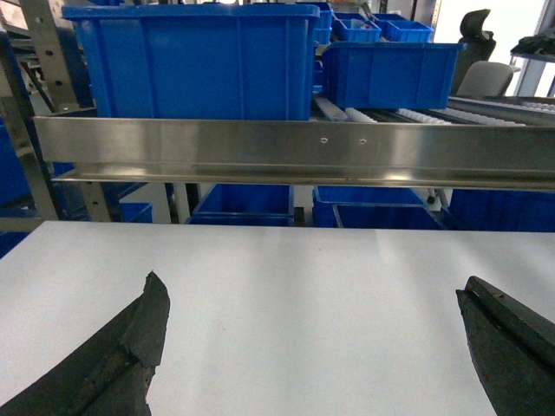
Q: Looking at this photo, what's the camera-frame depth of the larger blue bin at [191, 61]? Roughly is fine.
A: 50 cm or so.
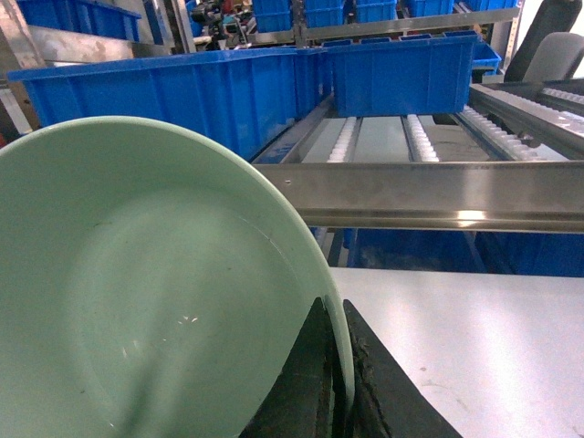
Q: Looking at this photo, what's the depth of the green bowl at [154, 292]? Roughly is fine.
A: 13 cm or so.
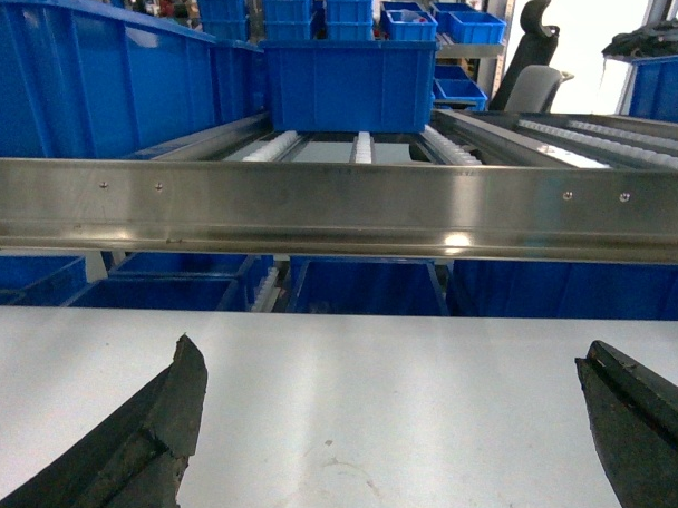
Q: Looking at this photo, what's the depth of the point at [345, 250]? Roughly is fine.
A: 49 cm or so.
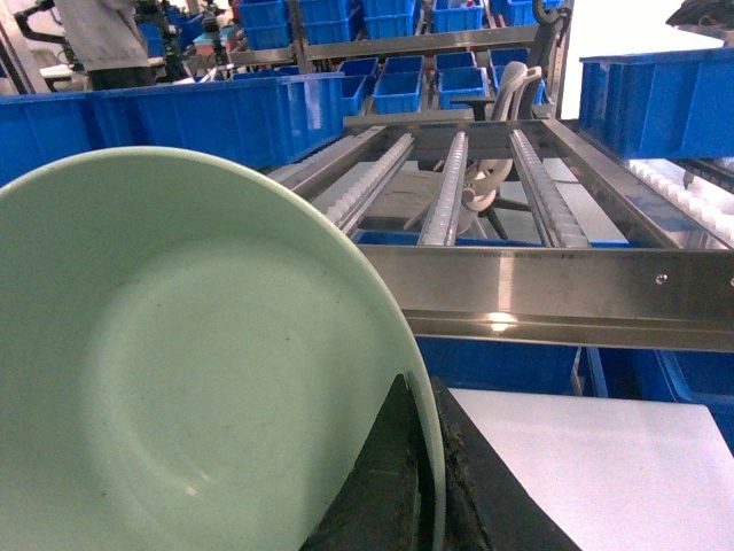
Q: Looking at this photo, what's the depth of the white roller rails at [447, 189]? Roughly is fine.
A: 74 cm or so.
